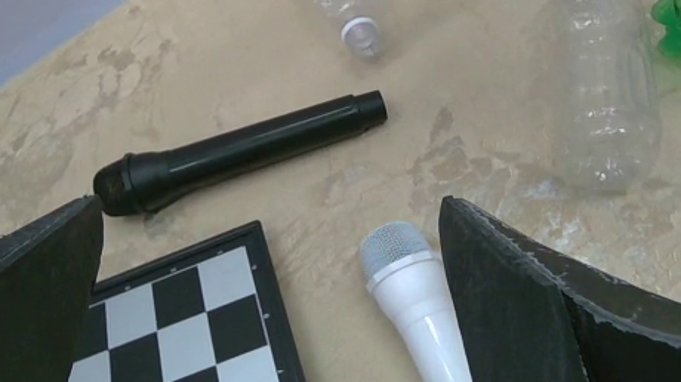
Which direction, left or right as seen in the image, should the bottle @ (609, 123) be nudged to get it farther from the white microphone? Right.
Pushing the bottle @ (609, 123) in a straight line until it touches the white microphone: which way does the bottle @ (609, 123) travel in the camera's view, left or right? Left.
